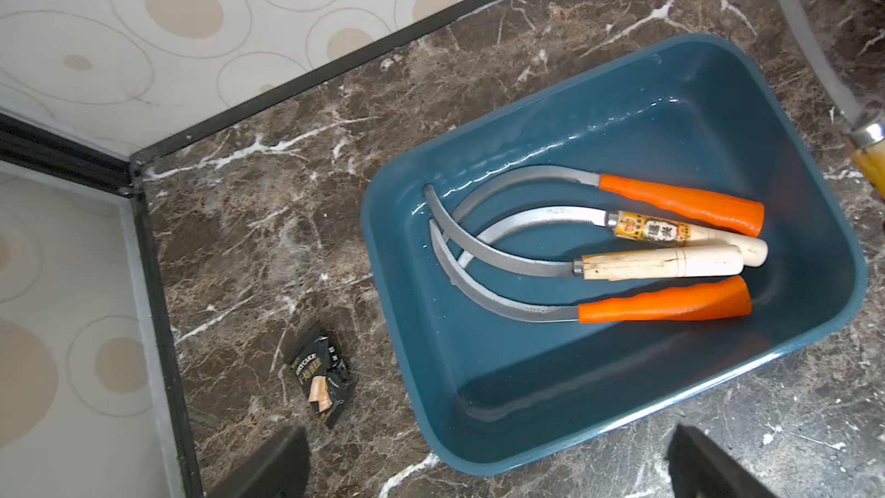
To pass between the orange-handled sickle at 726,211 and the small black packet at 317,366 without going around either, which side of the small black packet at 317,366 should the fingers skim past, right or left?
right
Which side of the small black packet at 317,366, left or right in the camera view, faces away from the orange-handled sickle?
left
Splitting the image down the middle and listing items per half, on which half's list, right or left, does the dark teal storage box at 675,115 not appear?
left
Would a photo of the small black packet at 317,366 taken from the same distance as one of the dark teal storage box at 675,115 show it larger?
no
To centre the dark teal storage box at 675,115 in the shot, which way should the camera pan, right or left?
right
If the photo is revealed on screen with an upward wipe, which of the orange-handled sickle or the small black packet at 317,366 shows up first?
the small black packet
